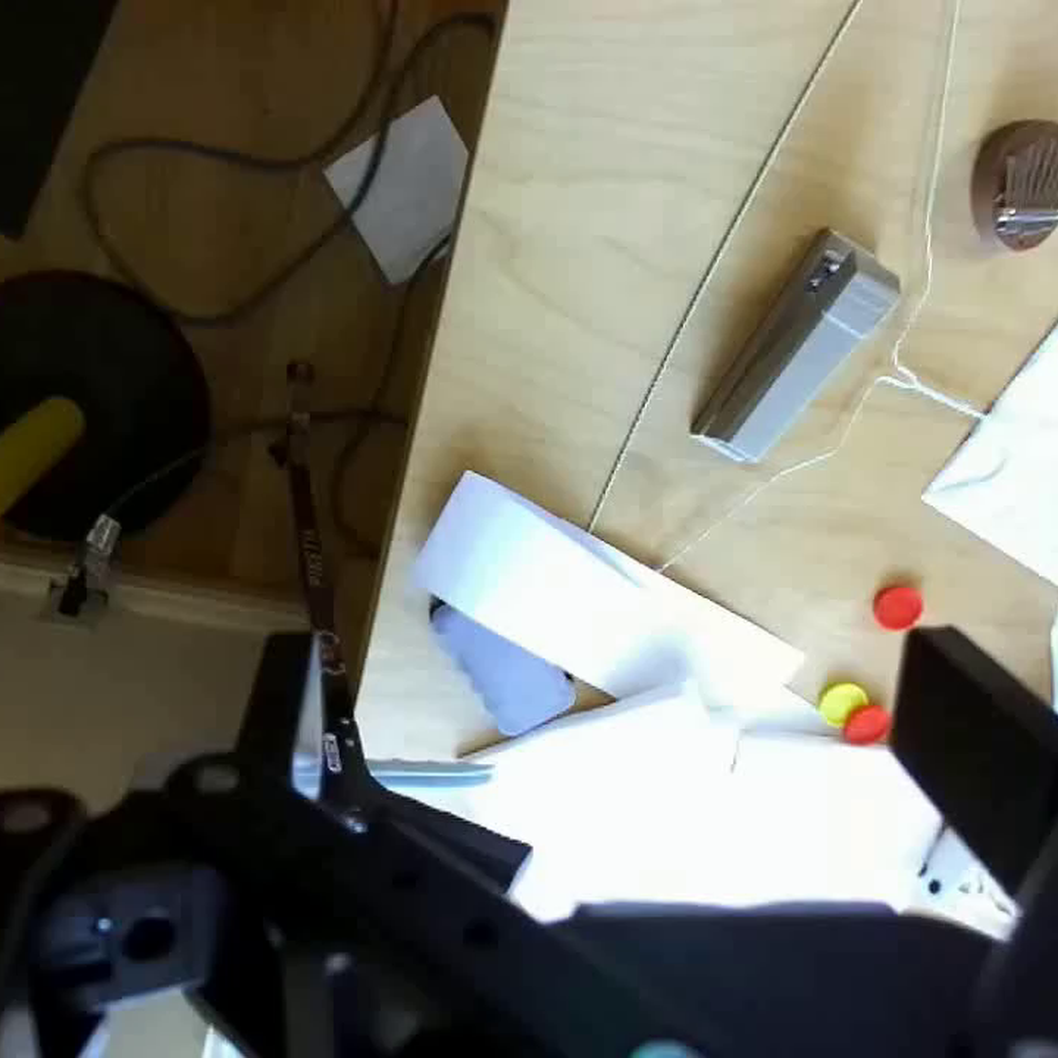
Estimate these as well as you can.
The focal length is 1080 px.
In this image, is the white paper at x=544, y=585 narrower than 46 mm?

No.

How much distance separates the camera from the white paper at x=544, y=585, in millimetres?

671 mm.

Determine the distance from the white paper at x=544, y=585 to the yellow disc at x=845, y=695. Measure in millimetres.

232 mm.

